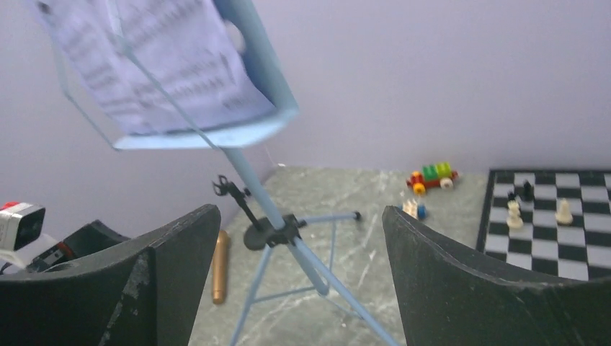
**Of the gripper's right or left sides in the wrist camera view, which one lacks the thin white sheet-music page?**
right

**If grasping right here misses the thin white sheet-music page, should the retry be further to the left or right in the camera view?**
left

